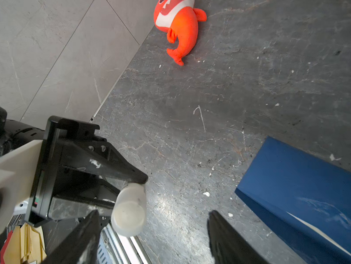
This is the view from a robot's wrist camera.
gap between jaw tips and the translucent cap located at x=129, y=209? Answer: 2.1cm.
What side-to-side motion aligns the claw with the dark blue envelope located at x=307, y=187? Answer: 24.7cm to the right.
